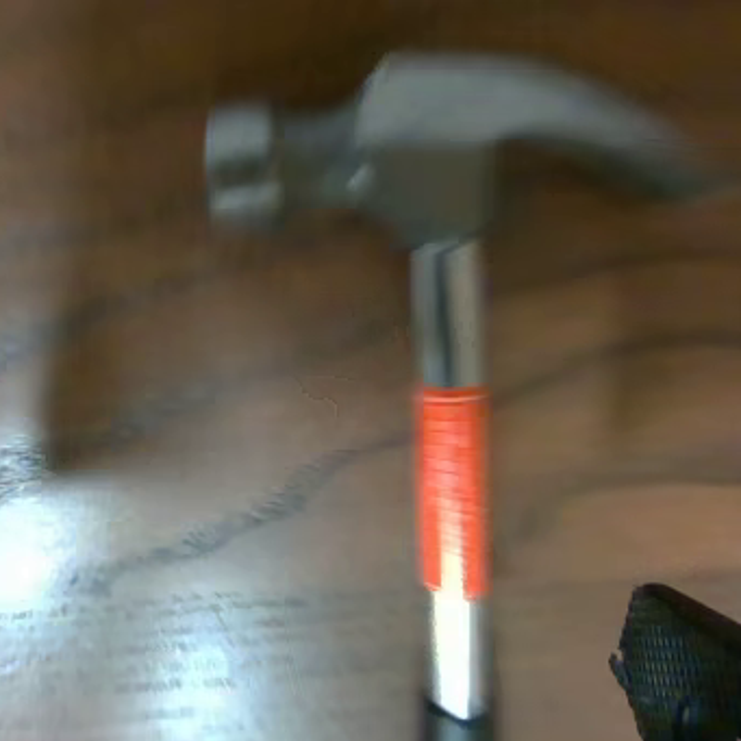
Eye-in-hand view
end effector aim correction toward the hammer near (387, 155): right by 0.5in, up by 2.4in
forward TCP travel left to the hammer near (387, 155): 0.8in
